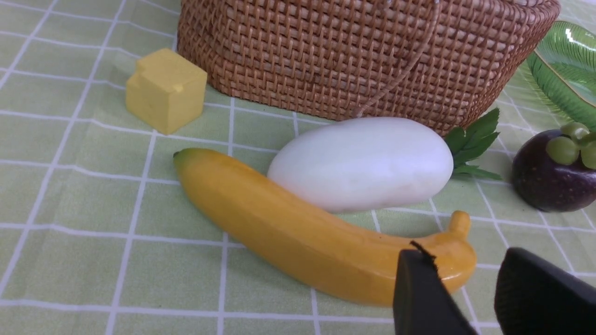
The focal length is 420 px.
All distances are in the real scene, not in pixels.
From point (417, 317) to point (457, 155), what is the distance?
27.0 cm

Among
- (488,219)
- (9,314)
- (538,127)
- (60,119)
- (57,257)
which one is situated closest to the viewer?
(9,314)

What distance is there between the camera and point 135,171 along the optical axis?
256mm

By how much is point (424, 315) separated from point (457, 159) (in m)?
0.269

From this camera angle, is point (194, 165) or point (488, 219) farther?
point (488, 219)

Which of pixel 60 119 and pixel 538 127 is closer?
pixel 60 119

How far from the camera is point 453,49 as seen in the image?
29.2 centimetres

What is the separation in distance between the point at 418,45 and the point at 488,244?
0.147 meters

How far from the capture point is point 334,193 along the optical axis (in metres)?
0.249

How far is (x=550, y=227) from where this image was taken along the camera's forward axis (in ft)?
1.075

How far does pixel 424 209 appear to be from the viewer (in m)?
0.303

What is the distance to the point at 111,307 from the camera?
19.9cm

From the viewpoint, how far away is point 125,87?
0.995 ft

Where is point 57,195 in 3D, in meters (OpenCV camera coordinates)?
(-0.133, 0.012, 0.231)

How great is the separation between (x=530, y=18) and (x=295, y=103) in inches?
6.70

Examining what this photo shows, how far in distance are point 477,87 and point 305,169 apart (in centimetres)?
15.9

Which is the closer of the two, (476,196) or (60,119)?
(60,119)

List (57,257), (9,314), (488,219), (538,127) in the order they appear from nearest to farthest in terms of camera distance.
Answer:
(9,314), (57,257), (488,219), (538,127)

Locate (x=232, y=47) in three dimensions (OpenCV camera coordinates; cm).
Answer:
(-4.9, -8.9, 29.8)

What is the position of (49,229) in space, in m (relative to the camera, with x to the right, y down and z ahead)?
(-0.129, 0.029, 0.216)

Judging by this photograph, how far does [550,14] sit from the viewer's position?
11.30 inches

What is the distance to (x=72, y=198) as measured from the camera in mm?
232

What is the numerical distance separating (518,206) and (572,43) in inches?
13.31
